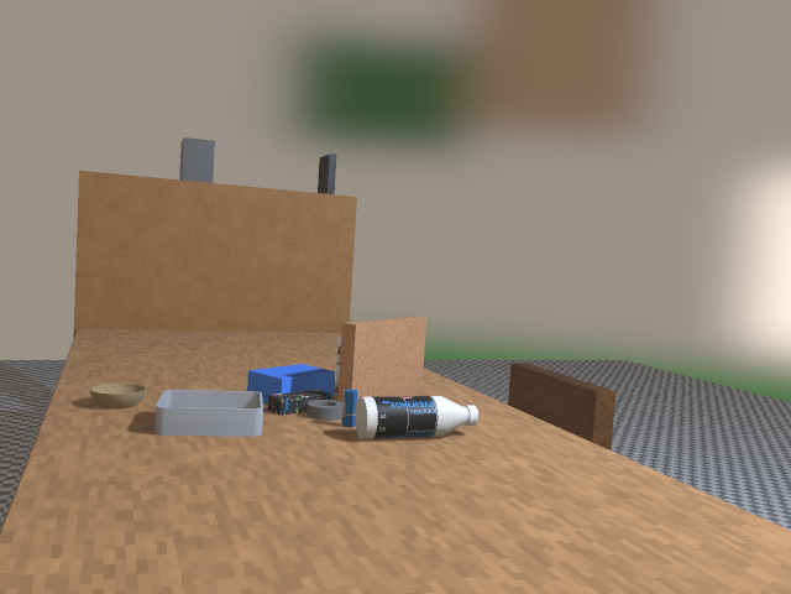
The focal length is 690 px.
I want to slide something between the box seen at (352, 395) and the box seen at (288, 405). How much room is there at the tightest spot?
90 millimetres
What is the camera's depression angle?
4 degrees
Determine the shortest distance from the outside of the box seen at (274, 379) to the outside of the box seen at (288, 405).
7 millimetres
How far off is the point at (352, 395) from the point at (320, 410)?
69 millimetres
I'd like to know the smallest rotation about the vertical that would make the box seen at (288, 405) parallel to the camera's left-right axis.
43 degrees
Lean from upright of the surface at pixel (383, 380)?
0 degrees
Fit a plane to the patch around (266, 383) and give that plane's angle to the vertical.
1 degree
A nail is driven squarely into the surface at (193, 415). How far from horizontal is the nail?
2 degrees
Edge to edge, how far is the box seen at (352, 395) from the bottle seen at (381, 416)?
24 millimetres
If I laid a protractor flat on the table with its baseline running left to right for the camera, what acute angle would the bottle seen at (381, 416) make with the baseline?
20 degrees
